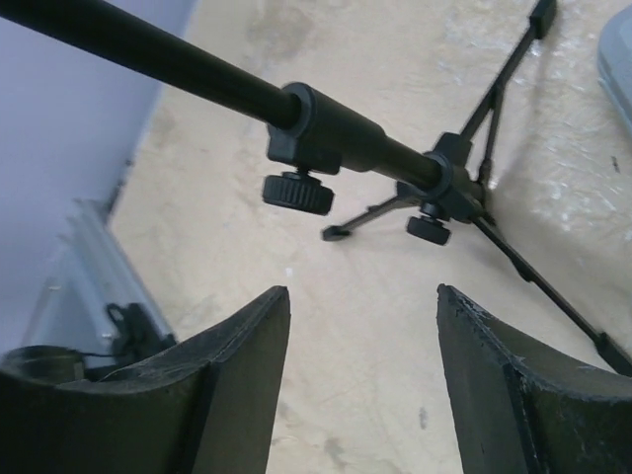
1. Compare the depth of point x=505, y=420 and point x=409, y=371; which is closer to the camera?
Point x=505, y=420 is the nearer one.
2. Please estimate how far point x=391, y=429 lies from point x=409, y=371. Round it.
Straight line: 0.04 metres.
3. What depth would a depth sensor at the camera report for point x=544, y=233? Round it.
I'd say 0.22 metres.
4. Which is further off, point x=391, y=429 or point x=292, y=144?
It would be point x=391, y=429.
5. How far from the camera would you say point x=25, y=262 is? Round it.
Roughly 0.60 metres from the viewpoint.
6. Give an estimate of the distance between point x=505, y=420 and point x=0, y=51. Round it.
About 0.56 metres apart.
